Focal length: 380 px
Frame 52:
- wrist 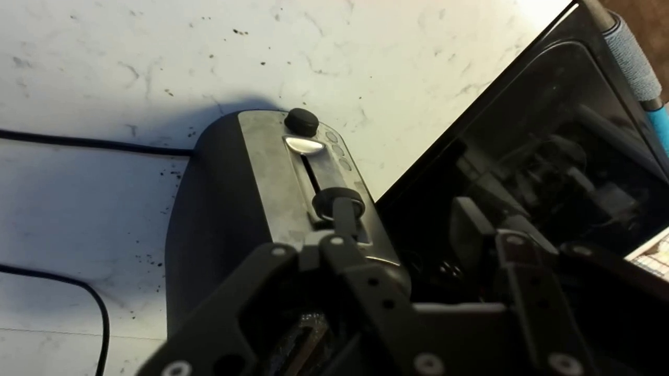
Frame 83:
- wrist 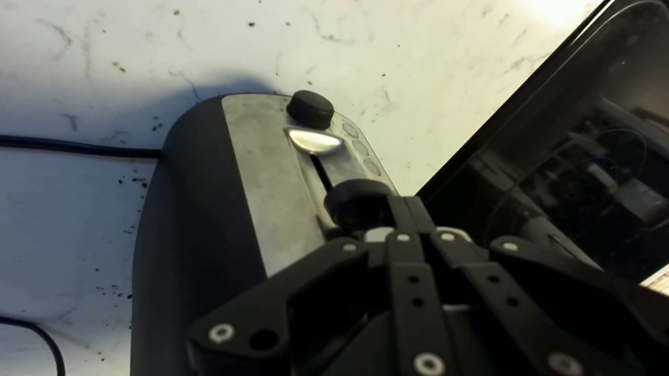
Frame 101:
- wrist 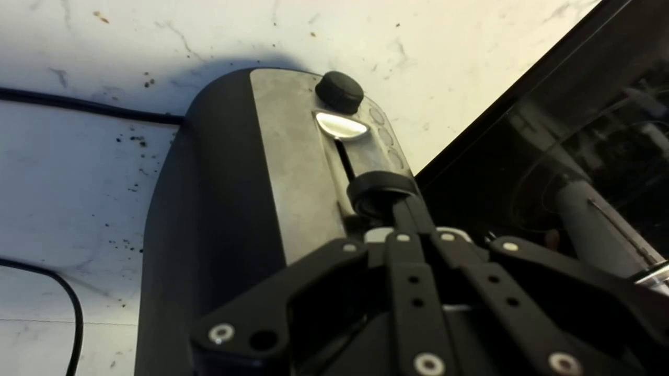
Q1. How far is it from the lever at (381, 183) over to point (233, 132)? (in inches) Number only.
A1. 3.2

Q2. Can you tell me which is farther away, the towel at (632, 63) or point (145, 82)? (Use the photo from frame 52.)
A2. towel at (632, 63)

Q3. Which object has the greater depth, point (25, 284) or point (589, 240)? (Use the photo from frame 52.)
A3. point (589, 240)

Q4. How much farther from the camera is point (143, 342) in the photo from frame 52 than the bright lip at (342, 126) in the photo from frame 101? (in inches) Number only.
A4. 12.3

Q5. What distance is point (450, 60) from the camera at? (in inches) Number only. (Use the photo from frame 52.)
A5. 15.1

